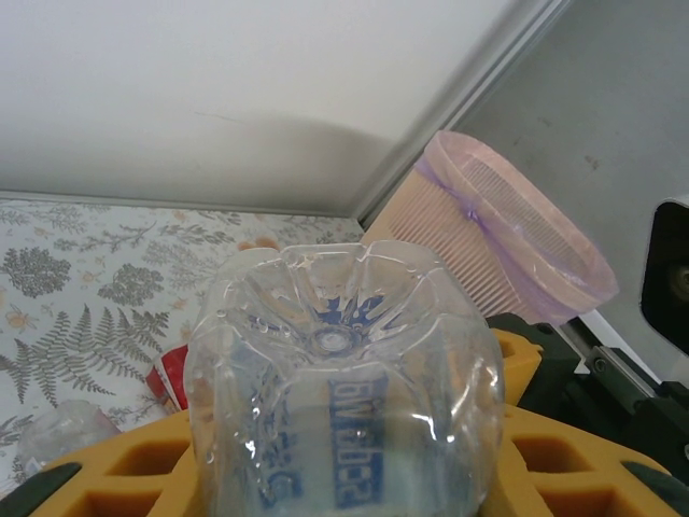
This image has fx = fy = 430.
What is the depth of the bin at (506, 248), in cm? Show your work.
Real size ≈ 22.7 cm
Edge pixels: (404, 180), (604, 302)
Apparent size = √((604 - 404)² + (302 - 180)²) = 234 px
Distance = focal length · real size / apparent size = 430 · 22.7 / 234 = 41.7 cm
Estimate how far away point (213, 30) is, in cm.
48.8
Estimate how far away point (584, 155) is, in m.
0.690
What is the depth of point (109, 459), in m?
0.065
